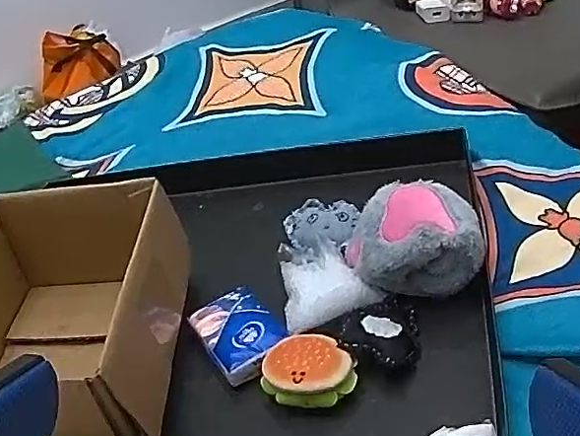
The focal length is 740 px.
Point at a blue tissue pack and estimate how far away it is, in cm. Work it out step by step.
Pixel: (239, 331)
Edges: (210, 359), (263, 306)
Span in pixels = √((263 - 210)² + (359 - 306)²) = 75 px
Physical span ≈ 5.2 cm
Distance = focal length · physical span / span in pixels = 740 · 5.2 / 75 = 51.3 cm
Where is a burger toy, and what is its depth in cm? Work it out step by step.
Pixel: (308, 369)
Edges: (260, 371), (355, 371)
Span in pixels = 355 - 260 = 95 px
Physical span ≈ 6.0 cm
Distance = focal length · physical span / span in pixels = 740 · 6.0 / 95 = 46.7 cm
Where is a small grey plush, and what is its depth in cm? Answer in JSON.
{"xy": [318, 221], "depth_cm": 57.0}
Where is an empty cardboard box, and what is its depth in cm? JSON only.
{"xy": [55, 315], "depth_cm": 55.2}
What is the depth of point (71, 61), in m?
1.623
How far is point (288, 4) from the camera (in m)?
2.039
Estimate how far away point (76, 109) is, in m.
0.880
